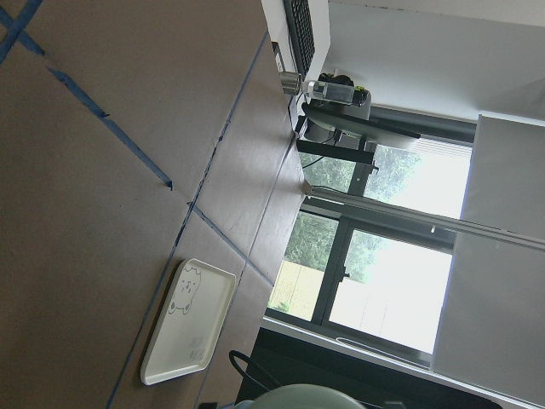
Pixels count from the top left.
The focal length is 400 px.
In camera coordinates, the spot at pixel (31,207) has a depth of 374 mm.
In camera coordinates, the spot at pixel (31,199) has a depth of 372 mm.
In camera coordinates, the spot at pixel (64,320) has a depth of 454 mm.
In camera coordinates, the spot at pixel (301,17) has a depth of 1225 mm.
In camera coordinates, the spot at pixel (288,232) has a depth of 1428 mm.
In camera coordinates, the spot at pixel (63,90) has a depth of 378 mm.
